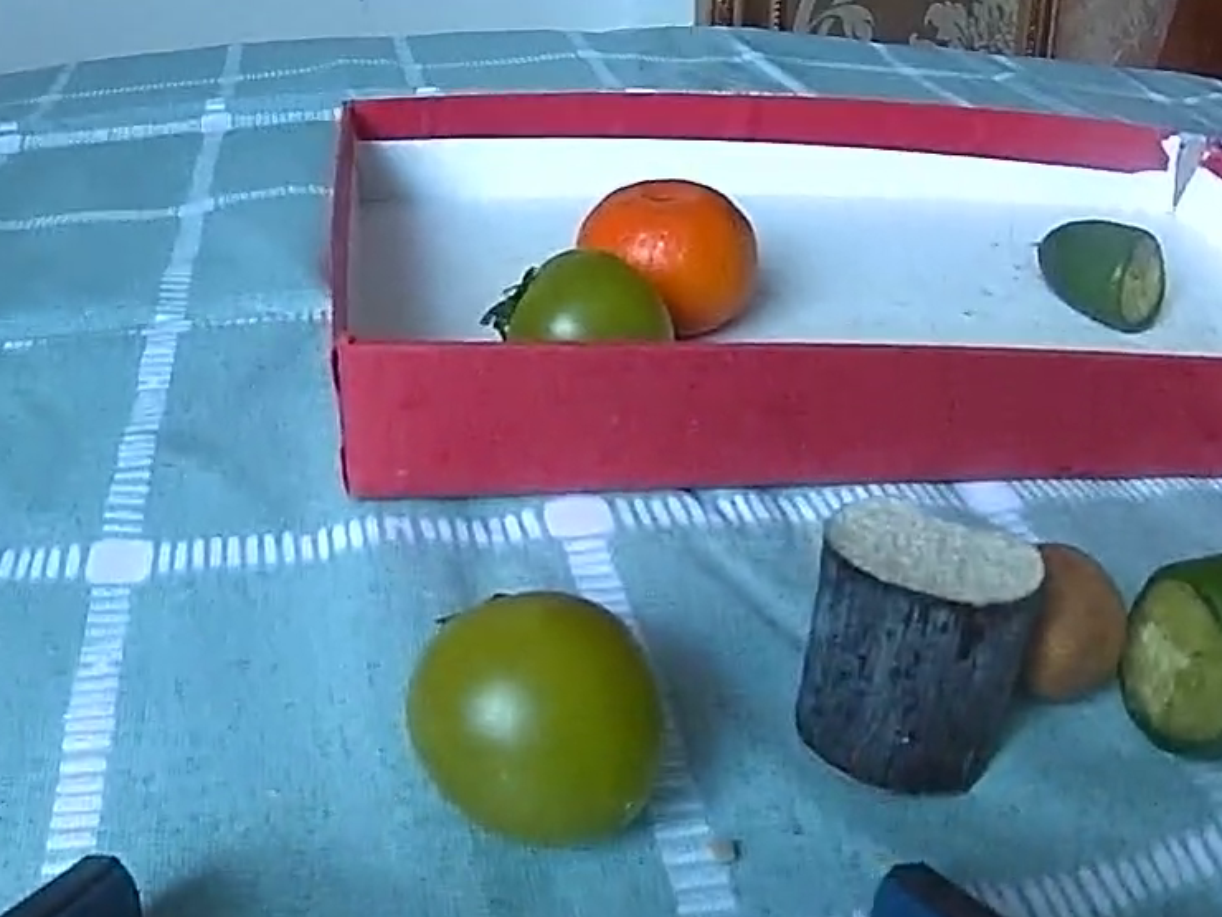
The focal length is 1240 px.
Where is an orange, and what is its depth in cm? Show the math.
Location: (686, 237)
Edges: (616, 190), (747, 304)
Span in pixels = sqrt((747 - 616)^2 + (304 - 190)^2) = 174 px
Physical span: about 4.2 cm
Distance from the camera = focal length * physical span / span in pixels = 1240 * 4.2 / 174 = 29.9 cm
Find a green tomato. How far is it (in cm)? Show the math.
Location: (529, 699)
Edges: (407, 717), (661, 717)
Span in pixels = 661 - 407 = 254 px
Physical span: about 3.4 cm
Distance from the camera = focal length * physical span / span in pixels = 1240 * 3.4 / 254 = 16.6 cm
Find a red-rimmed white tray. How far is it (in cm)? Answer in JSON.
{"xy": [942, 304], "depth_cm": 33.1}
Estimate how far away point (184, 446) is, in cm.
26.4
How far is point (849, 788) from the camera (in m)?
0.183
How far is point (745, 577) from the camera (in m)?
0.228
